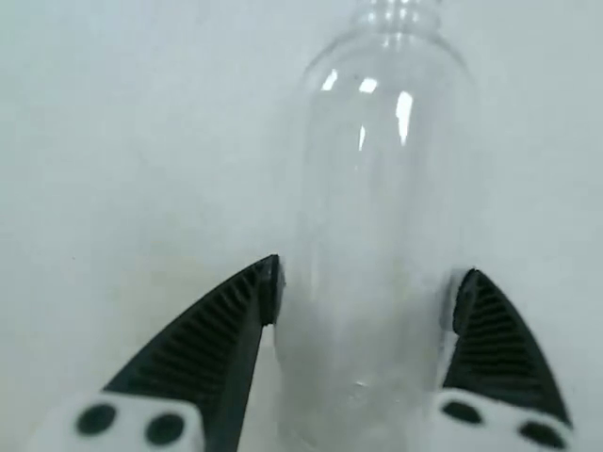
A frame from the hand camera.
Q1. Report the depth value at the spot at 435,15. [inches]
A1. I'd estimate 4.8 in.

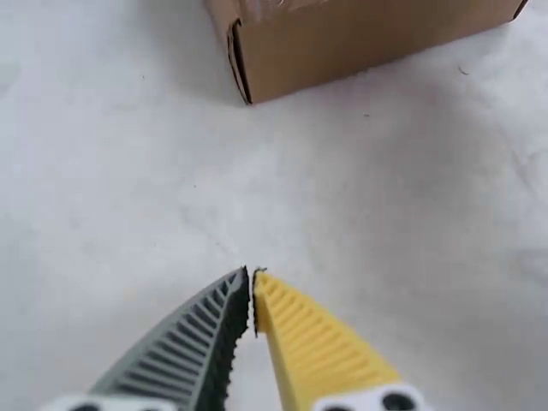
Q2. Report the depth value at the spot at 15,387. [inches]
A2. I'd estimate 6.2 in.

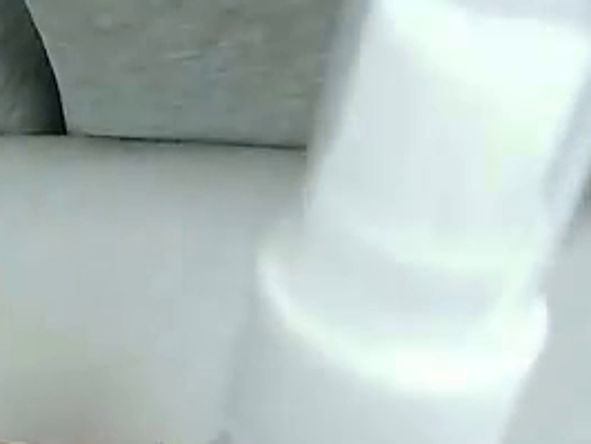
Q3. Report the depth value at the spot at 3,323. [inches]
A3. I'd estimate 9.1 in.

